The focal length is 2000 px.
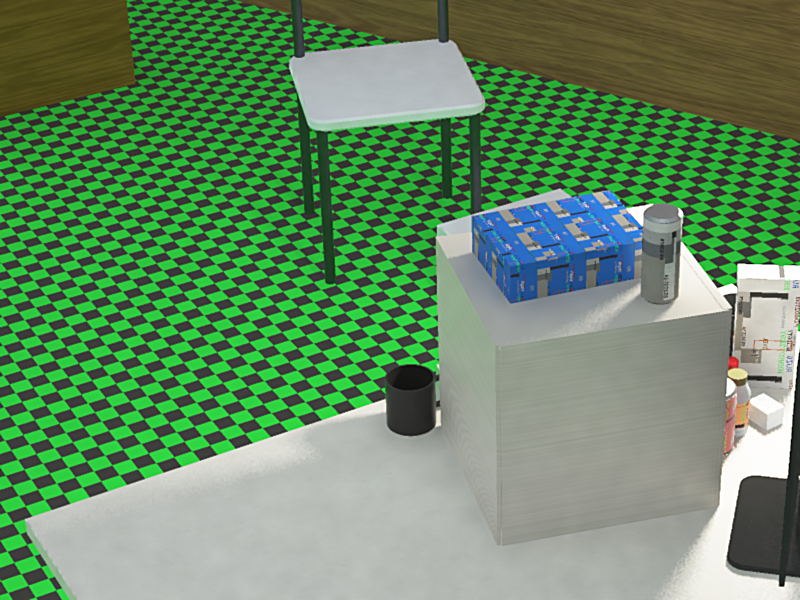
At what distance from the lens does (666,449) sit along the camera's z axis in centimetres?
282.6

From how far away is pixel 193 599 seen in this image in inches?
108.74

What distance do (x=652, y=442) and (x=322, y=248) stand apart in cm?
249.3

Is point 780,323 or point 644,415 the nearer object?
point 644,415

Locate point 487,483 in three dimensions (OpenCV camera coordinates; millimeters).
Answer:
(125, 261, 2844)

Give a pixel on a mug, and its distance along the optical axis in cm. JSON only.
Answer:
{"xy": [411, 399], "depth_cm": 304.7}

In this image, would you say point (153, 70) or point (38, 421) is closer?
point (38, 421)

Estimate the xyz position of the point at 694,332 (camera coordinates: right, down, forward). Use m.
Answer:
(0.404, 0.045, 2.735)

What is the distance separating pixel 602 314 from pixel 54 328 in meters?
2.464

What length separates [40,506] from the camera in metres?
4.293

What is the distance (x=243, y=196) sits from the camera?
5.483 m

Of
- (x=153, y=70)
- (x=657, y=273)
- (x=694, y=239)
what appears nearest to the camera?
(x=657, y=273)

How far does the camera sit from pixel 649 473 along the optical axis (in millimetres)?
2840

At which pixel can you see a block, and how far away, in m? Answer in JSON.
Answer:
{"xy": [766, 412], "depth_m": 3.050}

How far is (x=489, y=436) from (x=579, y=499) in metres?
0.166

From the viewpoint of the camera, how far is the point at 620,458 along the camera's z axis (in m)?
2.814

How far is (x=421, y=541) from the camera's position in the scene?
2856 mm

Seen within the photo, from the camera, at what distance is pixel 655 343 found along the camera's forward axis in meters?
2.728

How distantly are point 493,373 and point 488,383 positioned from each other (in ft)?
0.136
